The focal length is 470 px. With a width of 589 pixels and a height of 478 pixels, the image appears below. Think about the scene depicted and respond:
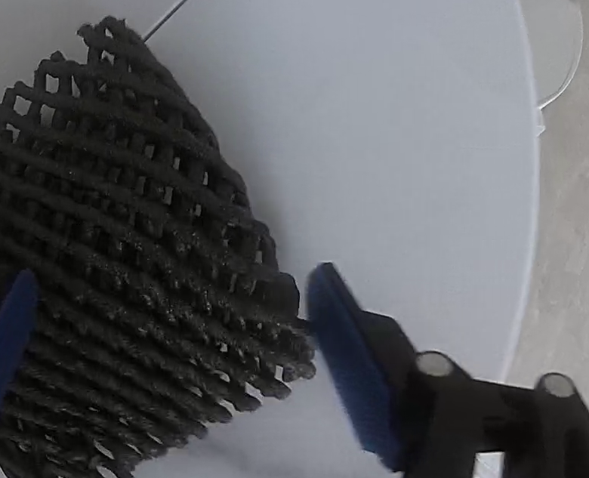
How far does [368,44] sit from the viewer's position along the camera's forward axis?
142 millimetres

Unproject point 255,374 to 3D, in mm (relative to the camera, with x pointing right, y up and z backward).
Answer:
(-8, -32, -108)

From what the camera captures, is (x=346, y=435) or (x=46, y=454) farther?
(x=346, y=435)

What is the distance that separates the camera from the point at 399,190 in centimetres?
14.2

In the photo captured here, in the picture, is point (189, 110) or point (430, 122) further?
point (430, 122)

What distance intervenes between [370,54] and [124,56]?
0.255ft

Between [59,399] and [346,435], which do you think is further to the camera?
[346,435]

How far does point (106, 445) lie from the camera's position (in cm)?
10.8

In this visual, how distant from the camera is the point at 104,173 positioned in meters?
0.101

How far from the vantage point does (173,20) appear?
134 millimetres

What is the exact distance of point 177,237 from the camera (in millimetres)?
101

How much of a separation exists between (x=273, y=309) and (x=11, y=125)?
81 mm

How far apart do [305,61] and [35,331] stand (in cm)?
11.0

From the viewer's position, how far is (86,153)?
10.1 cm

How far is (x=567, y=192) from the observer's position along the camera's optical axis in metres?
0.955

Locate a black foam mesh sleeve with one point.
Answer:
(81, 245)

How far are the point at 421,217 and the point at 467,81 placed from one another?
49 mm

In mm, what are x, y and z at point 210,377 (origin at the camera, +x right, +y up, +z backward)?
(-18, -33, -106)
